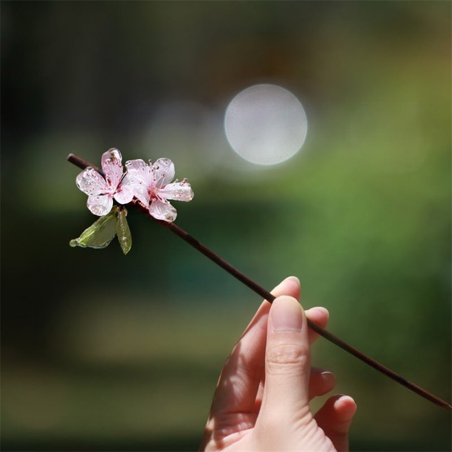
<question>What's the physical length of the pink flower @ (157, 186)? Answer in centimeters. Round it.</question>
<answer>Approximately 3 cm</answer>
<question>longest dimension the green leaf @ (98, 232)
Answer in centimeters. Round it.</question>
<answer>Approximately 3 cm</answer>
<question>length the flower cluster @ (133, 186) please
Answer in centimeters. Round it.</question>
<answer>Approximately 5 cm</answer>
